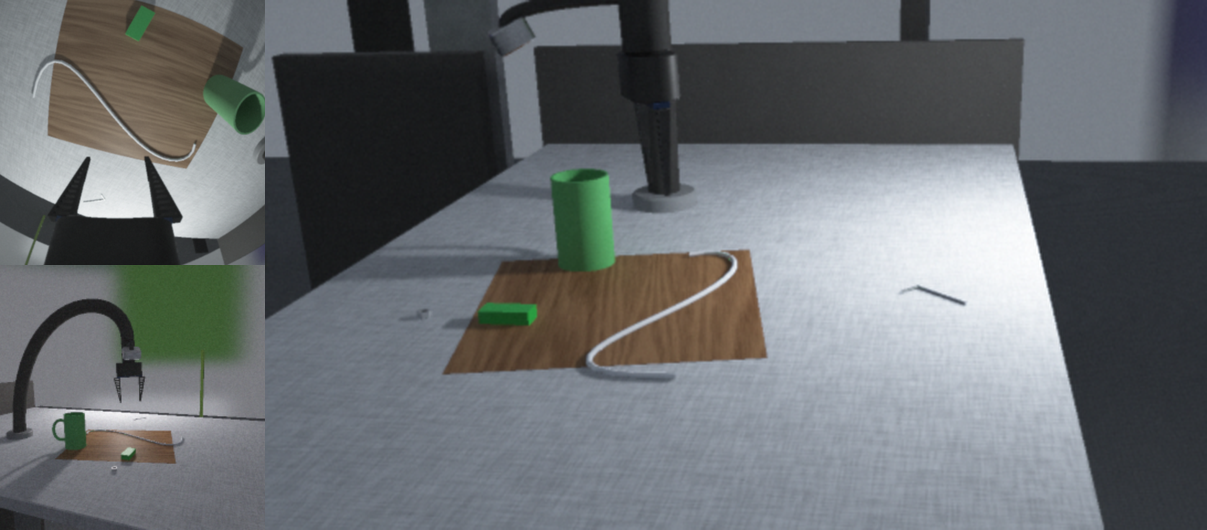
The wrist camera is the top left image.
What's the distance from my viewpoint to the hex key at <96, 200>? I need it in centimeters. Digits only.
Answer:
43.4
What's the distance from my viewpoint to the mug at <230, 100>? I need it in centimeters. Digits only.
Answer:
19.7
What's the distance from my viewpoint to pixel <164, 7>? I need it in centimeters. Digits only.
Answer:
20.3
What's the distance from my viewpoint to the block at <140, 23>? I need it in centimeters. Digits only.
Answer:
20.7
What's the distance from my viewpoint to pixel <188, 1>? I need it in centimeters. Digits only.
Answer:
19.5
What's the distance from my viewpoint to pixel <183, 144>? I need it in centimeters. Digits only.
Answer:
33.9
